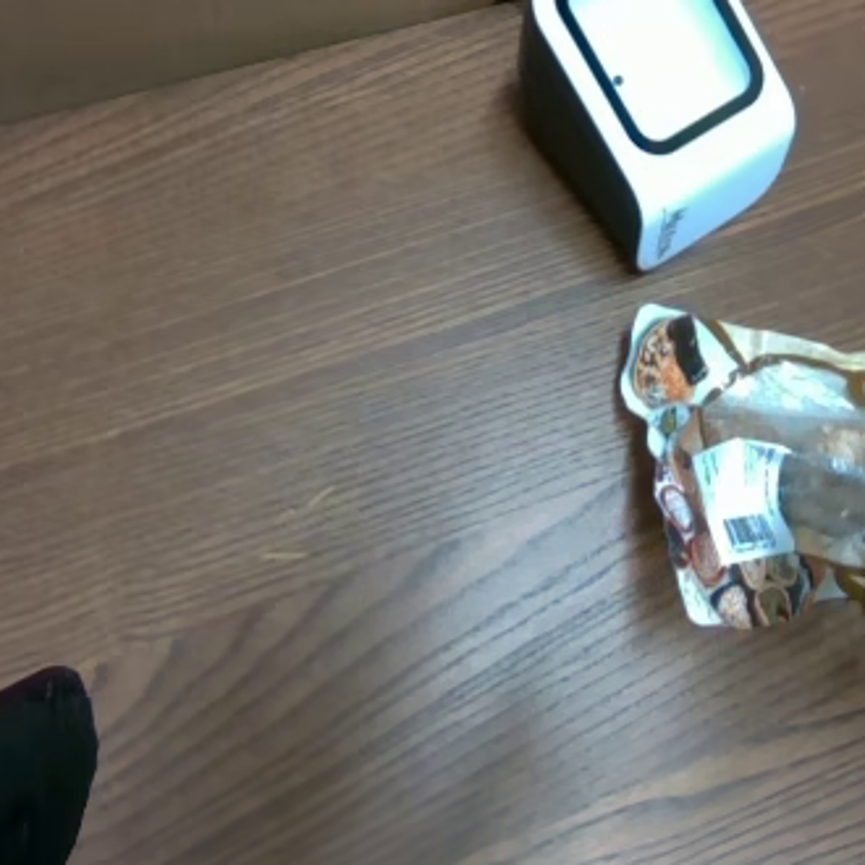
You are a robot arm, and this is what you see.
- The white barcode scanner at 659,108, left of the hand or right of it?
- right
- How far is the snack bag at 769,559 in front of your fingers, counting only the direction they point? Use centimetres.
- roughly 20.5 cm
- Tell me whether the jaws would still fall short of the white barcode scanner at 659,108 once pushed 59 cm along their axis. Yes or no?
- no
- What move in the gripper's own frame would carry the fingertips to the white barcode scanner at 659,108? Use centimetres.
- right by 5.3 cm, up by 3.2 cm, forward by 30.2 cm
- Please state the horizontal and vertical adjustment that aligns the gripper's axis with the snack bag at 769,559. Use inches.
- right by 3.7 in, down by 4.9 in
